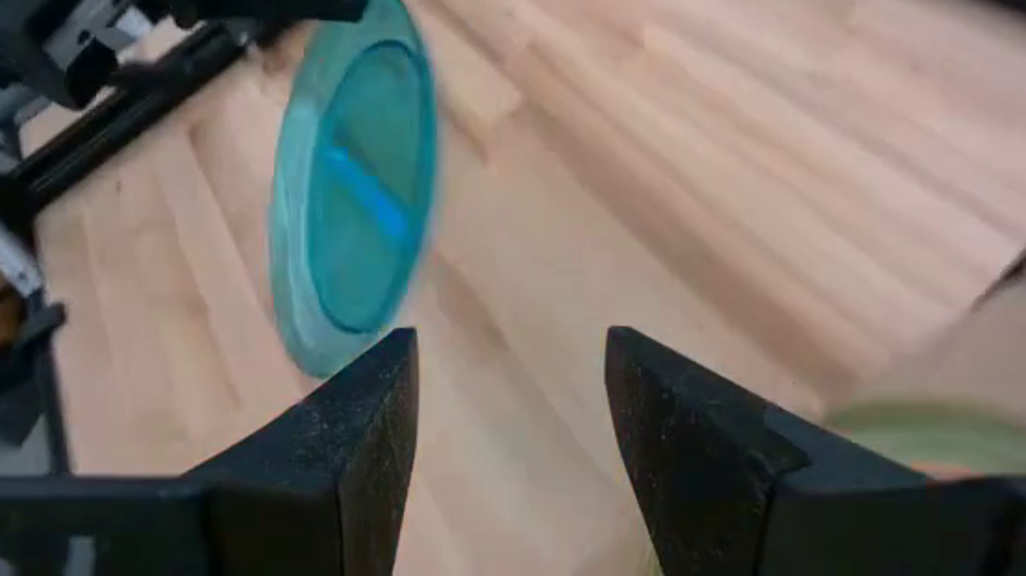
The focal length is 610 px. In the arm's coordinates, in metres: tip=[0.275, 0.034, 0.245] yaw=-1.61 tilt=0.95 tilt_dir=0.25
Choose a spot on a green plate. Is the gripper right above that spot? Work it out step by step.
Green plate: at (930, 428)
Going straight down, the gripper lands at: (663, 516)
Gap right in the picture: about 0.089 m
Gap up in the picture: about 0.002 m
Picture right, in the arm's axes = (cos(yaw), sin(yaw)) = (cos(-1.61), sin(-1.61)) = (-0.039, -0.999)
Picture up, in the arm's axes = (-sin(yaw), cos(yaw)) = (0.999, -0.039)
Move = gap right * picture right + gap up * picture up = 0.089 * (-0.039, -0.999) + 0.002 * (0.999, -0.039) = (-0.001, -0.089) m
Target = tip + move = (0.275, 0.034) + (-0.001, -0.089) = (0.274, -0.055) m
Distance to move = sqrt((-0.001)^2 + (-0.089)^2) = 0.089 m
Lined up (within 0.02 m)? 0.089 >= 0.02, so no
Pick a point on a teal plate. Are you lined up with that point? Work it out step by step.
Teal plate: at (352, 197)
Going straight down, the gripper lands at: (663, 516)
Gap right in the picture: about -0.089 m
Gap up in the picture: about 0.106 m
Picture right, in the arm's axes = (cos(yaw), sin(yaw)) = (cos(-1.61), sin(-1.61)) = (-0.039, -0.999)
Picture up, in the arm's axes = (-sin(yaw), cos(yaw)) = (0.999, -0.039)
Move = gap right * picture right + gap up * picture up = -0.089 * (-0.039, -0.999) + 0.106 * (0.999, -0.039) = (0.109, 0.085) m
Target = tip + move = (0.275, 0.034) + (0.109, 0.085) = (0.384, 0.119) m
Distance to move = sqrt(0.109^2 + 0.085^2) = 0.138 m
Lined up (within 0.02 m)? 0.138 >= 0.02, so no
